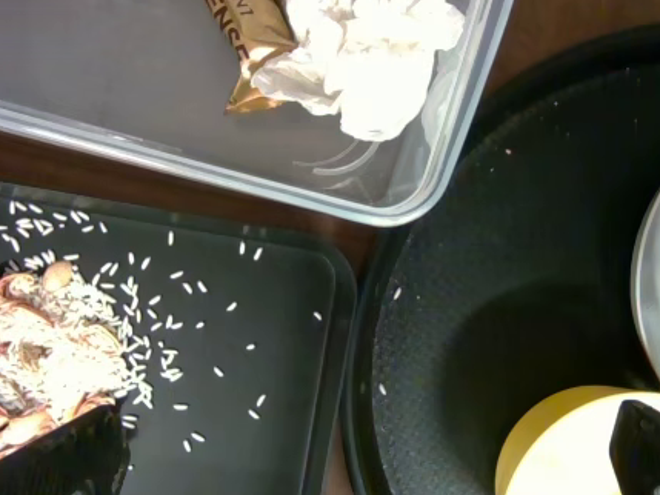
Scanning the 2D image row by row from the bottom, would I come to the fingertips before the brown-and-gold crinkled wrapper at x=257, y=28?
Yes.
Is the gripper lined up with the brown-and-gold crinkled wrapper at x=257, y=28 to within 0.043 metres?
no
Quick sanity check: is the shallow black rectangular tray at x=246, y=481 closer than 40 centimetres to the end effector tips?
yes
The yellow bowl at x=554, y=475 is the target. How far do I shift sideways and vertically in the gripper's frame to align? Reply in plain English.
Aligning the claw with the yellow bowl at x=554, y=475 in the gripper's frame takes 3.8 inches to the right and 5.8 inches down.
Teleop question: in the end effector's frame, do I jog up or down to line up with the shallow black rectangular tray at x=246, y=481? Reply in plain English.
In the tool frame, the vertical direction toward the shallow black rectangular tray at x=246, y=481 is down.
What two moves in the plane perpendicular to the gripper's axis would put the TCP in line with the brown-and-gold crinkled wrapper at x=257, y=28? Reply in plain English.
The alignment correction needed for the brown-and-gold crinkled wrapper at x=257, y=28 in the gripper's frame is 1.9 inches to the left and 2.6 inches up.
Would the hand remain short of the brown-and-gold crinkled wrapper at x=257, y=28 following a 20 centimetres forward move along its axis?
no
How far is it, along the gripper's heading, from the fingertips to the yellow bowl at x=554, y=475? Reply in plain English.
Only counting the approach direction, the yellow bowl at x=554, y=475 is forward of the fingertip plane by 4.4 inches.
